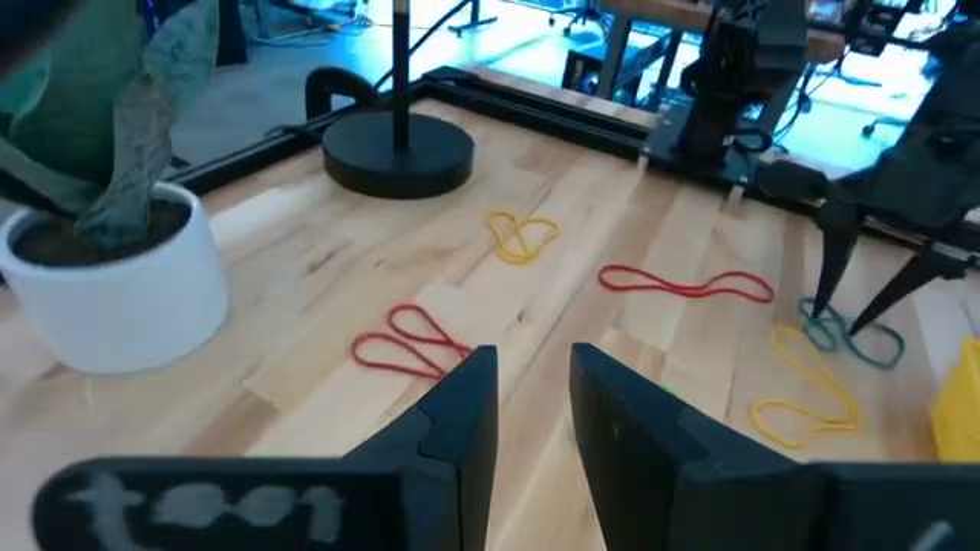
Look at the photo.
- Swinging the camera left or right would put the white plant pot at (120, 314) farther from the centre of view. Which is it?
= right
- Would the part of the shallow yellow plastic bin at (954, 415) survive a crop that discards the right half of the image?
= no
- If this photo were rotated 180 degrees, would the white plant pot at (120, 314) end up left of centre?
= no
